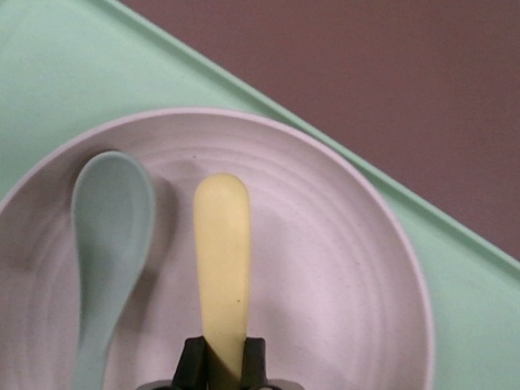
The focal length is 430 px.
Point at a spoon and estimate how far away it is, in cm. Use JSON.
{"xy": [222, 208], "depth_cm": 13.3}
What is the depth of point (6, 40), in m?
0.20
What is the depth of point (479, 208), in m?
0.20
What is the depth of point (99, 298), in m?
0.19
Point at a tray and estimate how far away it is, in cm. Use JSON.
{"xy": [32, 57], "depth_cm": 20.2}
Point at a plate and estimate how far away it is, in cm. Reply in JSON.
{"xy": [342, 310], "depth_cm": 19.8}
